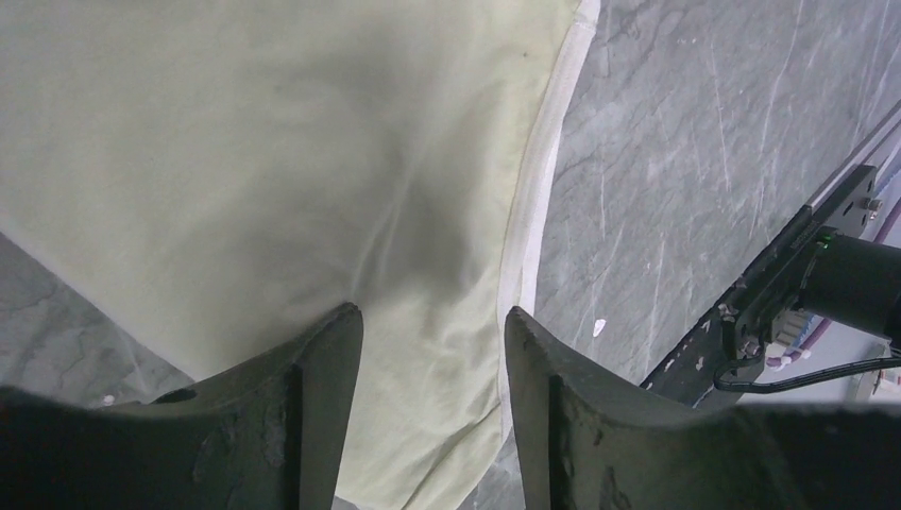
The fingertips would draw even with the cream cloth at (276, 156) after a forward move of 1.4 cm.
To grasp the cream cloth, the jaws have to slide left.
